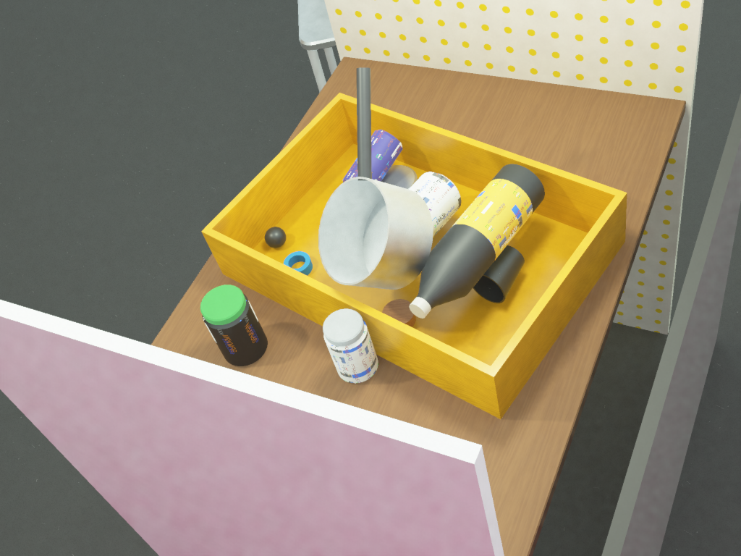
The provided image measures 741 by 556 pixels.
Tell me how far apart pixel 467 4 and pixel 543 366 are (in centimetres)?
75.9

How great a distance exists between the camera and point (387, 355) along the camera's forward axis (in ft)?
4.805

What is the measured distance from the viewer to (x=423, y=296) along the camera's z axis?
138.3cm

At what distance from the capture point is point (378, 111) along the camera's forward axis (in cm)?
168.7

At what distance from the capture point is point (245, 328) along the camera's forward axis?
1.459 m

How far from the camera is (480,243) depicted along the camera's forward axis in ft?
4.623

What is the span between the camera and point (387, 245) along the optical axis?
1.342 metres

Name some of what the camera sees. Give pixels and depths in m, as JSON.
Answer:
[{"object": "cup", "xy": [500, 276], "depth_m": 1.460}]

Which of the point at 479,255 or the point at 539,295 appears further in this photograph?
the point at 539,295

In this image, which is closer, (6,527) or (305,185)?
(305,185)

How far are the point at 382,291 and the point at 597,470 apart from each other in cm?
86.0

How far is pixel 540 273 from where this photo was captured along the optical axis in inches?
60.06

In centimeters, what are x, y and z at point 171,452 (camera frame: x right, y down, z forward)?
(-26.5, 23.2, 119.9)

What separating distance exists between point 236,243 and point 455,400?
1.508ft

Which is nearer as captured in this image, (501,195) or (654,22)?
(501,195)

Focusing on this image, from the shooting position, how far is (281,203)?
5.606 ft

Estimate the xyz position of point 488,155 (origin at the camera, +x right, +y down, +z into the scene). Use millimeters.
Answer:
(205, -214, 1576)

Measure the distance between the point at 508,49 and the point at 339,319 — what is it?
735mm
